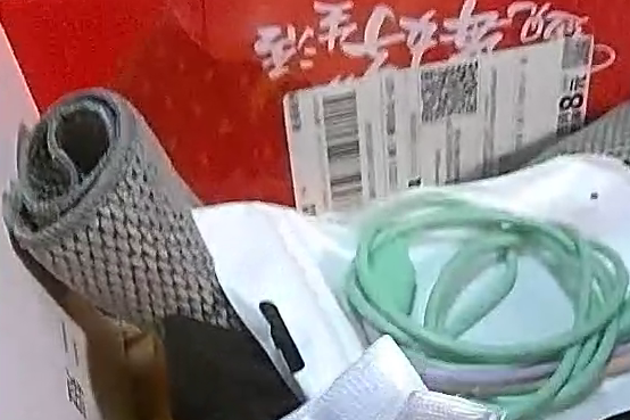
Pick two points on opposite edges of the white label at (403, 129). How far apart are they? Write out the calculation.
Physical size ≈ 13.1 cm
Opposite edges: (290, 159), (587, 82)
Size in pixels = √((587 - 290)² + (159 - 82)²) = 307 px
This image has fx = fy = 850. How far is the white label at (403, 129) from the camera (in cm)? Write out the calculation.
Depth = focal length × physical size / size in pixels = 850 × 13.1 / 307 = 36.3 cm
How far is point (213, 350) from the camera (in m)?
0.215
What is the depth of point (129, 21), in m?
0.266
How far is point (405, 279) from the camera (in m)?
0.249
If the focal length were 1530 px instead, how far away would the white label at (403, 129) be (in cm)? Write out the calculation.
Depth = focal length × physical size / size in pixels = 1530 × 13.1 / 307 = 65.3 cm
